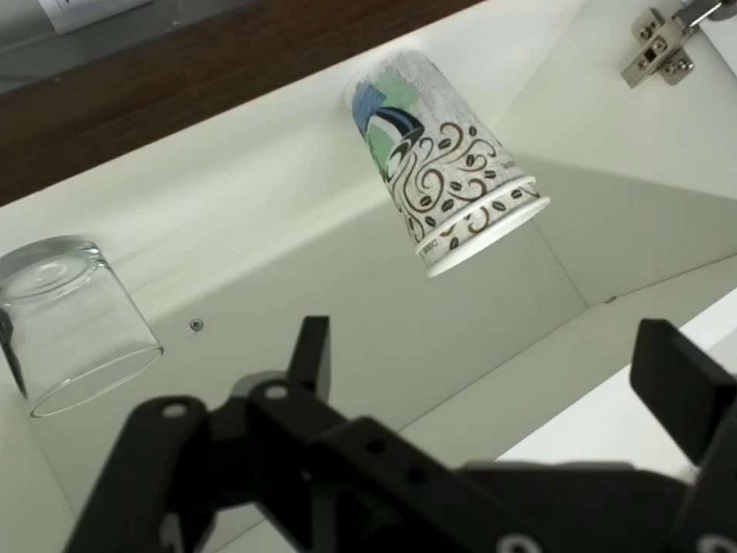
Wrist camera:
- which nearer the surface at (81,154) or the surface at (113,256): surface at (81,154)
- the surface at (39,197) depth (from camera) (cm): 29.0
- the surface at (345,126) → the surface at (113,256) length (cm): 19.1
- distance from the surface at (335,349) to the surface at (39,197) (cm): 35.8
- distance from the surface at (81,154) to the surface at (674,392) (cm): 28.5
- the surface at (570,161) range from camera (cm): 56.0
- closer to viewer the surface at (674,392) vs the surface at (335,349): surface at (674,392)
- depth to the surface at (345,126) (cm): 40.9
